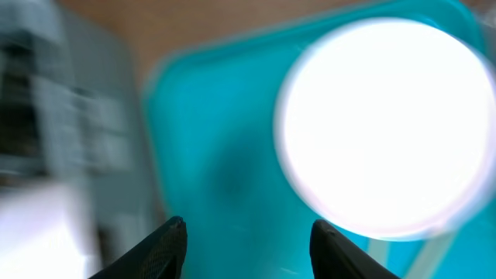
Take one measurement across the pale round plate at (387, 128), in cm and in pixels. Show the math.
Real span ≈ 19.3 cm
Edges: (384, 18), (384, 239)
Span in pixels = 239 - 18 = 221 px
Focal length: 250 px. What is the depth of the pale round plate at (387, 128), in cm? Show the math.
Distance from the camera = focal length * real span / span in pixels = 250 * 19.3 / 221 = 21.8 cm
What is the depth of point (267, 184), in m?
0.242
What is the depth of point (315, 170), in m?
0.228
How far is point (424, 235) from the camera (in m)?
0.230
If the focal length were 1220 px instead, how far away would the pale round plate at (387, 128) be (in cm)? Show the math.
Distance from the camera = focal length * real span / span in pixels = 1220 * 19.3 / 221 = 106.5 cm
